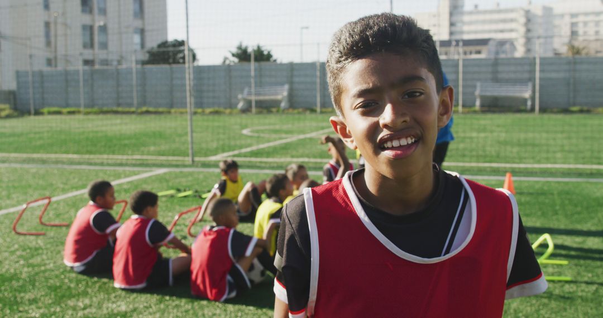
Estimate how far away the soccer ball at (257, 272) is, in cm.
472.7
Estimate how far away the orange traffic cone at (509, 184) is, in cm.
753.9
